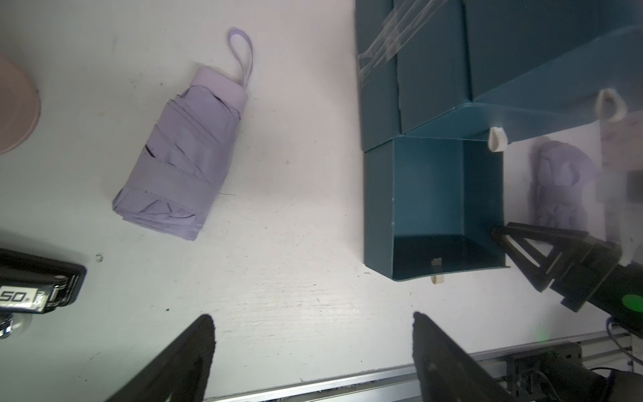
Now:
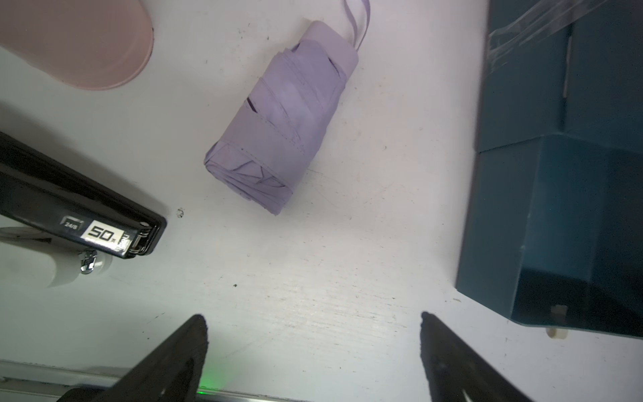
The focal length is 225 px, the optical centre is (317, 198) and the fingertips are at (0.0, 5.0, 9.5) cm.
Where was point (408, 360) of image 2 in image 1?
[335, 331]
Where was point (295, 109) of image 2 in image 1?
[191, 148]
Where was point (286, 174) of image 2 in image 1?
[194, 204]
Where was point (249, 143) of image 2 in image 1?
[152, 185]
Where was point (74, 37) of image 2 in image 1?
out of view
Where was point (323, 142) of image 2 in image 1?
[230, 167]
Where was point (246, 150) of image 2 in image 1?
[151, 192]
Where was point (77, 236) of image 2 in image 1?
out of view
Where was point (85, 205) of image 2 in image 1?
out of view
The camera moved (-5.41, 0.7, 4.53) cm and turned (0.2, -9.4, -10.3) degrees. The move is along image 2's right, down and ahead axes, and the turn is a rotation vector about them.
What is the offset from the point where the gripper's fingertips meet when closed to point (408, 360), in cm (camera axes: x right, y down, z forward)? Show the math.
Same point in image 1: (335, 331)
Lens distortion: small
Corrected for the turn = (335, 331) rotated by (-0.2, 9.4, 10.3) degrees = (348, 339)
Shift in x = 348 - 408 = -60 px
Pixels from centre = 348 - 317 = 31 px
Depth = (focal length * move right - pixels from centre * move ahead) / shift = (225 * (-5.41) - 31 * 4.53) / (-60) = (-1217.25 - 140.43) / (-60) = -1357.68 / (-60) = 22.6 cm
Right of the camera ≈ 9.2 cm
Down from the camera ≈ 15.2 cm
Offset = (right, down, depth) - fingertips = (9.2, 15.2, 22.6) - (0.0, 5.0, 9.5) = (9.2, 10.2, 13.1) cm
Between the fingers? no
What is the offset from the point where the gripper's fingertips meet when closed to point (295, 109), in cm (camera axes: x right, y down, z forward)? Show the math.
Same point in image 1: (191, 148)
Lens distortion: small
Corrected for the turn = (191, 148) rotated by (-0.2, 9.4, 10.3) degrees = (245, 135)
Shift in x = 245 - 295 = -50 px
Pixels from centre = 245 - 317 = -72 px
Depth = (focal length * move right - pixels from centre * move ahead) / shift = (225 * (-5.41) - (-72) * 4.53) / (-50) = (-1217.25 - (-326.16)) / (-50) = -891.09 / (-50) = 17.8 cm
Right of the camera ≈ -1.8 cm
Down from the camera ≈ -6.6 cm
Offset = (right, down, depth) - fingertips = (-1.8, -6.6, 17.8) - (0.0, 5.0, 9.5) = (-1.8, -11.6, 8.3) cm
Between the fingers? no
